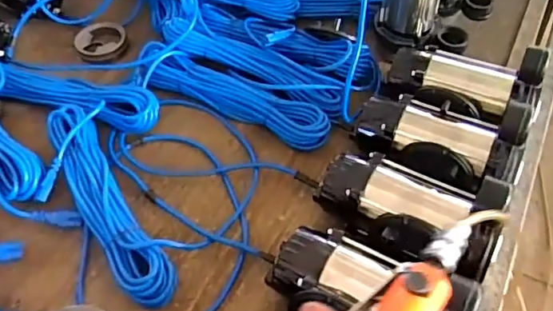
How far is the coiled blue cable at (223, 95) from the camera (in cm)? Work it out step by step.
Edge pixels: (141, 59), (328, 136)
Physical size ≈ 33.5 cm
Apparent size = √((328 - 141)² + (136 - 59)²) = 202 px
Focal length ≈ 530 px
Distance = focal length × physical size / apparent size = 530 × 33.5 / 202 = 87.9 cm
